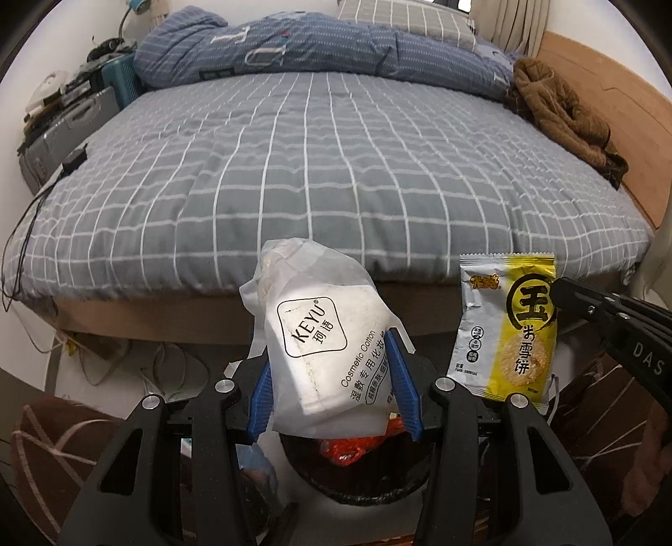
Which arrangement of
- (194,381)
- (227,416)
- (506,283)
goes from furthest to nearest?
(194,381), (506,283), (227,416)

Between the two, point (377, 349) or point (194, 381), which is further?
point (194, 381)

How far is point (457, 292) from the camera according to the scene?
1.082 ft

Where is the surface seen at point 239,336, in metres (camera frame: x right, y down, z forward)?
(-0.155, 0.100, 0.399)

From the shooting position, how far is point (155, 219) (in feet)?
0.765

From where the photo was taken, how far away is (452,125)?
43.4 centimetres

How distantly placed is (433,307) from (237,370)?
1.094 feet

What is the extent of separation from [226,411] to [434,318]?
384 millimetres

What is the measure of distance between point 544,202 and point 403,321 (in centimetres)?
31.5

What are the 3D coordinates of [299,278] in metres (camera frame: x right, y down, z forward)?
(-0.015, 0.001, 0.117)

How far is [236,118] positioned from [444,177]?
1.219 ft

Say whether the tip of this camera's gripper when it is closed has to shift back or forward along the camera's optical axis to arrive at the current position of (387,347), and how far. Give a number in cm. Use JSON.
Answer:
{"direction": "back", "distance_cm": 2.5}

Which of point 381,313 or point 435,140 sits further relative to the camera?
point 435,140

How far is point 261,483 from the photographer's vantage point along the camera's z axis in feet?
1.405

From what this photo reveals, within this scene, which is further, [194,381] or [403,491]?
[194,381]

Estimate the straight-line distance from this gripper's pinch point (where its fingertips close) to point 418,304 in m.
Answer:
0.252

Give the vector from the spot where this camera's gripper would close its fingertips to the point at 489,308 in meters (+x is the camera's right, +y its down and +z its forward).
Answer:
(0.112, -0.011, 0.029)

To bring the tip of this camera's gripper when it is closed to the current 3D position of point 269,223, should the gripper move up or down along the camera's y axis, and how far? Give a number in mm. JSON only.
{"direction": "up", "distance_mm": 84}

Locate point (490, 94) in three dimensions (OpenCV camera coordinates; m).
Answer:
(0.691, -0.798, 0.768)

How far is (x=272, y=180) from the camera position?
0.258 m

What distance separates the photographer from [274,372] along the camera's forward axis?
0.297 feet

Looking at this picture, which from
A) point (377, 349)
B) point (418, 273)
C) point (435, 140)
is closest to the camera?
point (377, 349)

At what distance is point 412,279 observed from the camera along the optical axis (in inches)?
10.64

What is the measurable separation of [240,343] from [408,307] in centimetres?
28.8

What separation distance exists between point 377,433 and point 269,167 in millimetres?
278

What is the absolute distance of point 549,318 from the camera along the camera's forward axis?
125 millimetres

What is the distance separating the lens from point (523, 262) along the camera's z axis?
0.142 meters
